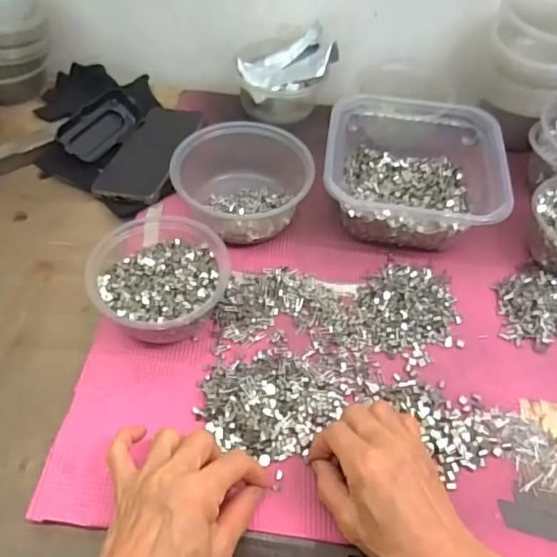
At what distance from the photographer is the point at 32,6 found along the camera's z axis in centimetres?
61.2

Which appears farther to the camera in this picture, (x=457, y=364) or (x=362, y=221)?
(x=362, y=221)

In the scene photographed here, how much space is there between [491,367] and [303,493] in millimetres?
199

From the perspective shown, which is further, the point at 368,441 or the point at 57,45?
the point at 57,45

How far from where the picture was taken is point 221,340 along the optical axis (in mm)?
457

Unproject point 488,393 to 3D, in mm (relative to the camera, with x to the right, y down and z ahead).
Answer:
(177, 97, 438)

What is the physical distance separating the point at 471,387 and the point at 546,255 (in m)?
0.161

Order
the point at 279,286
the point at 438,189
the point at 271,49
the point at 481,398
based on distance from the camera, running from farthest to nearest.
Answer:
the point at 271,49
the point at 438,189
the point at 279,286
the point at 481,398

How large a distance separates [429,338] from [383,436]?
0.144m

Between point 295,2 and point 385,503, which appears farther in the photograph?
point 295,2

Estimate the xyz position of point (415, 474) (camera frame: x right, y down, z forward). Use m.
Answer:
(0.087, 0.124, 0.329)

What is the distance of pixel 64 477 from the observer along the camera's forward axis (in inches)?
14.92

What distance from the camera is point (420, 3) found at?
2.041 feet

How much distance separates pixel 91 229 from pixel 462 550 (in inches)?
17.23

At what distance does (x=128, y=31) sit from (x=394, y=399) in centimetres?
56.1

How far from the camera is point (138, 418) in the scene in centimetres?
41.0

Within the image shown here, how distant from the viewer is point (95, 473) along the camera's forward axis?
1.253ft

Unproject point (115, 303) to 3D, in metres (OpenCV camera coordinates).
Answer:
(-0.130, 0.020, 0.415)

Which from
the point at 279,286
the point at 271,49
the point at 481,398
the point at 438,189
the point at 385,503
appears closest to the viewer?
the point at 385,503

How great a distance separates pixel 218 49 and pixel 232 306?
392mm

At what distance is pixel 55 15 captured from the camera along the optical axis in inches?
24.86

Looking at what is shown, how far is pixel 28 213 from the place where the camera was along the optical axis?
1.814 ft

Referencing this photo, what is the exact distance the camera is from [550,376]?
1.479ft
